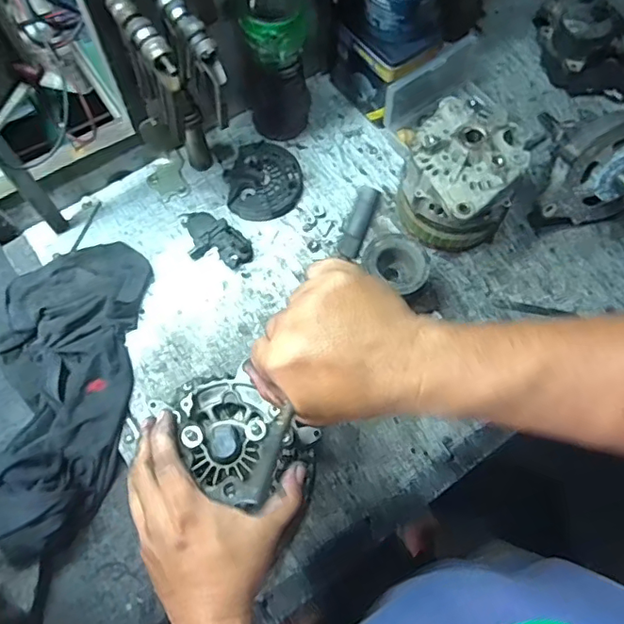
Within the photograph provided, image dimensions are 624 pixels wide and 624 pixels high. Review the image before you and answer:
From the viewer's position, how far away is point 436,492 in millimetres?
615

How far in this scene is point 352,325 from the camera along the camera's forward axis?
343 mm

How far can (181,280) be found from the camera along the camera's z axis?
69.7cm

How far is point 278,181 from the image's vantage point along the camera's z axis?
74.2cm

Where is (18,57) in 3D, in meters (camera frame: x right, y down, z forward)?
(-0.268, -0.233, 0.488)

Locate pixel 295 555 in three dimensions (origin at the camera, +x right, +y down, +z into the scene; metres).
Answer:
(-0.018, 0.268, 0.586)

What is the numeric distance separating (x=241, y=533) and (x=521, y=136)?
1.787 ft

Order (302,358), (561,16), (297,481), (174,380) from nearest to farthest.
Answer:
(302,358) → (297,481) → (174,380) → (561,16)

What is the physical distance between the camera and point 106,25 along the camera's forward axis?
549 mm

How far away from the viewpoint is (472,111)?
637mm

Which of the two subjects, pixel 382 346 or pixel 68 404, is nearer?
pixel 382 346

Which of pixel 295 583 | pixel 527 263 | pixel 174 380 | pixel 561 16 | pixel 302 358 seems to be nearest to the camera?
pixel 302 358

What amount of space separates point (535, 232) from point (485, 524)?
975 millimetres

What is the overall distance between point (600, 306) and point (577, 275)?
51 mm

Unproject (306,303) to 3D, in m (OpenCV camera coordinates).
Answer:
(-0.003, -0.006, 0.345)

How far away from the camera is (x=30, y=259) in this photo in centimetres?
71.2

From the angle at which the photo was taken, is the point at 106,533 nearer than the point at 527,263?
Yes

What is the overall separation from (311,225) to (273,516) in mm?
410

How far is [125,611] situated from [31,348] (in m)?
0.325

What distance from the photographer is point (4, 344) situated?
65.9 cm

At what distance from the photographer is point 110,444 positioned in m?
0.622

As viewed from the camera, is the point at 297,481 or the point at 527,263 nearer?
the point at 297,481

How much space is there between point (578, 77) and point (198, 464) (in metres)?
0.793
